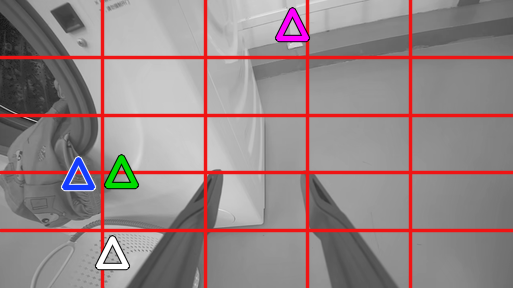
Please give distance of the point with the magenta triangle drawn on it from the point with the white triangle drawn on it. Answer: Looks like 989 mm.
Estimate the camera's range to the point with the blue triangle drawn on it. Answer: Around 283 mm.
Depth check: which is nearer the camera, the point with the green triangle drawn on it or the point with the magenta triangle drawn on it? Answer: The point with the green triangle drawn on it is closest.
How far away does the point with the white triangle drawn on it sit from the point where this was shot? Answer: 454 mm.
